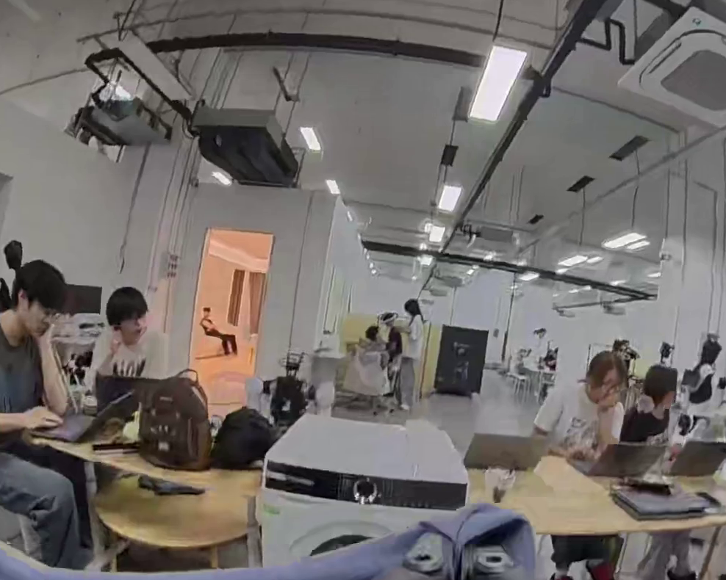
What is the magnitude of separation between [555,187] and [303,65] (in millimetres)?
5594

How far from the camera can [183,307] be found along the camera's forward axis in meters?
6.084

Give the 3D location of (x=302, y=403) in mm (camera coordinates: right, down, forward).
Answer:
(-363, 638, 2344)

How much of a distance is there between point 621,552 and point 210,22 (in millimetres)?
6678

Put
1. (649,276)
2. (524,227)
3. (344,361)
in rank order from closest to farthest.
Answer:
(344,361)
(649,276)
(524,227)

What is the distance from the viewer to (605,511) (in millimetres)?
1049

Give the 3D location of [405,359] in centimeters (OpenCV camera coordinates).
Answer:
(61.1, 101.6, 605.6)

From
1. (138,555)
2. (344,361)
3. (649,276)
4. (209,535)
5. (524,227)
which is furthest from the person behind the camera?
(524,227)

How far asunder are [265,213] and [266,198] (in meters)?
0.233

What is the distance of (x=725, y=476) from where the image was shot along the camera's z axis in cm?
131.3

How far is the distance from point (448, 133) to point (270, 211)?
134.88 inches

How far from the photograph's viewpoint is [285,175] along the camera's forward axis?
6.037 m

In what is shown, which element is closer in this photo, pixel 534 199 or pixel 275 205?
pixel 275 205

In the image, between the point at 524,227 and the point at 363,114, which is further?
the point at 524,227

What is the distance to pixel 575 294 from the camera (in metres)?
7.457

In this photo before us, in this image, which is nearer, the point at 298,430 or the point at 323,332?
the point at 298,430

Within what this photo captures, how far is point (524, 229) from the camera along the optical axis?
8201 mm

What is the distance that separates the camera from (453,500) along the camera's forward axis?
103.9cm

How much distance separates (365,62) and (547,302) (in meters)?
5.472

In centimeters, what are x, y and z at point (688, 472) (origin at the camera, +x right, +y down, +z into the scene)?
(140.0, 77.1, 130.5)

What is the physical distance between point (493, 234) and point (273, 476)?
7855 millimetres

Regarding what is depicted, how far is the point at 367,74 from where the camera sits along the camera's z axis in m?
6.034

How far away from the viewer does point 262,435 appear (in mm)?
1283
